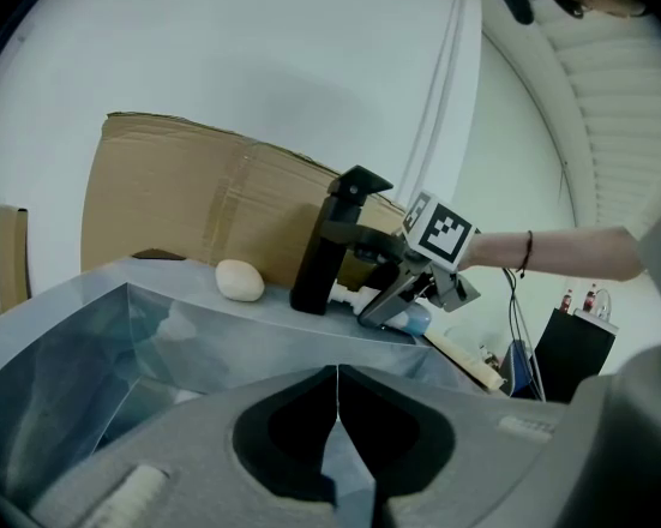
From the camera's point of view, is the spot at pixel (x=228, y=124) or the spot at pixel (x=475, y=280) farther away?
the spot at pixel (x=475, y=280)
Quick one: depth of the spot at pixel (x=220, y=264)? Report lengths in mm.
218 mm
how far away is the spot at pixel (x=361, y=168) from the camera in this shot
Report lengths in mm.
152 mm
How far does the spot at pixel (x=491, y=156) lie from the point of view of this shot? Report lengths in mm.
627 mm
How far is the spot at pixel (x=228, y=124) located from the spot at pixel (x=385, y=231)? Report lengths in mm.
330 mm
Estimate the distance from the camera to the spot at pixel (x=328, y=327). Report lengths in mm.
209 mm
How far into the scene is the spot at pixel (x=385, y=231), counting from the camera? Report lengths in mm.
313 mm
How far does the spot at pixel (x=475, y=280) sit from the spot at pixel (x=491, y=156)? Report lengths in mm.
630 mm
